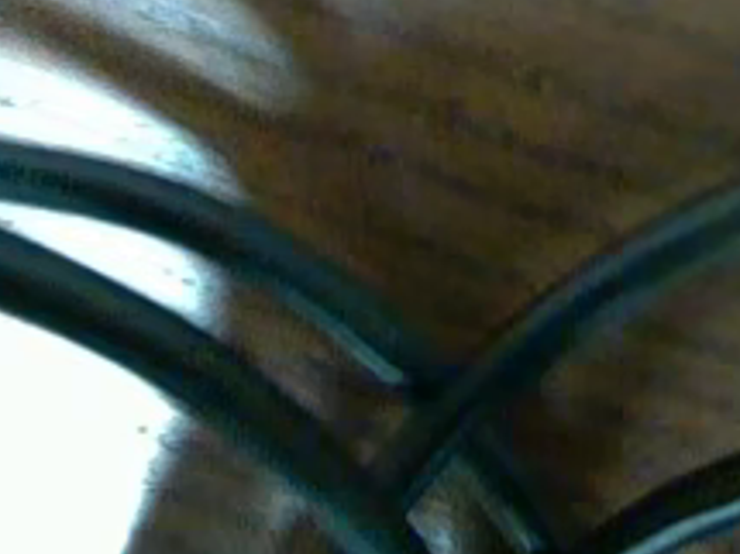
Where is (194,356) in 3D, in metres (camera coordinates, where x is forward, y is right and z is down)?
(0.088, -0.014, 0.006)

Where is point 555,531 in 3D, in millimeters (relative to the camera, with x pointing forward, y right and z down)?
(92, 15, 21)

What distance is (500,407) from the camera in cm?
8.9

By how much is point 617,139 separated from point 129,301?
0.130ft

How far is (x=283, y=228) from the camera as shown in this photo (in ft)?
0.288

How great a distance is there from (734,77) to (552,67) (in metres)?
0.013

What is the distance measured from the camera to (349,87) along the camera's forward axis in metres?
0.085

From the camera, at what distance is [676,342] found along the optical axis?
3.45 inches

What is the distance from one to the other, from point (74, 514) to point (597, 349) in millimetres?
47

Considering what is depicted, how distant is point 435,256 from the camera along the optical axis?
0.287 ft

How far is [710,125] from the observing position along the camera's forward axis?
83 mm

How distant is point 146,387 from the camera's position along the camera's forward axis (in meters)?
0.093

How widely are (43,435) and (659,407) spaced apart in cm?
5.1

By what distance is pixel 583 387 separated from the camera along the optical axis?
0.294ft

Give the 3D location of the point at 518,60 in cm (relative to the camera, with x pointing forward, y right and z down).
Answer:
(8.3, 1.1, -1.6)

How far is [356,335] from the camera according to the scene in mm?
88
